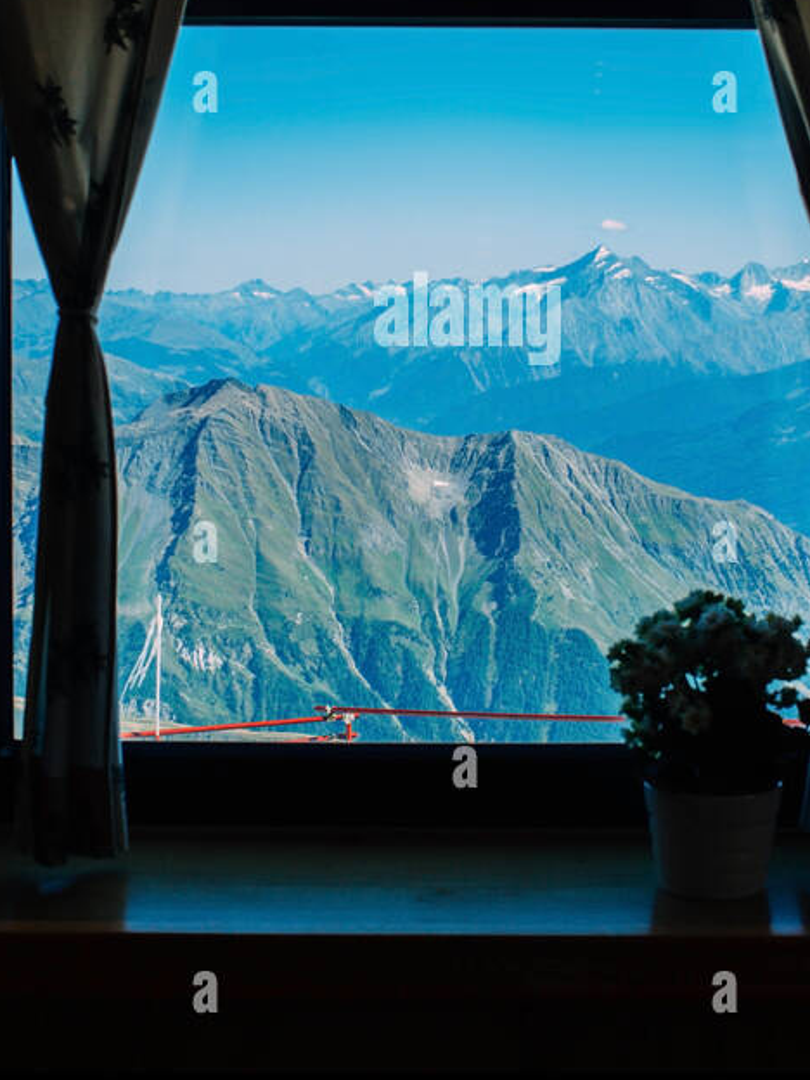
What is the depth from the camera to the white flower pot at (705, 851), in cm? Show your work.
Opposite edges: (645, 797), (781, 797)
True size parallel to the image plane ≈ 17.0 cm
Size in pixels = 781 - 645 = 136 px
Focal length ≈ 1390 px
Depth = focal length · true size / size in pixels = 1390 · 17.0 / 136 = 173.8 cm
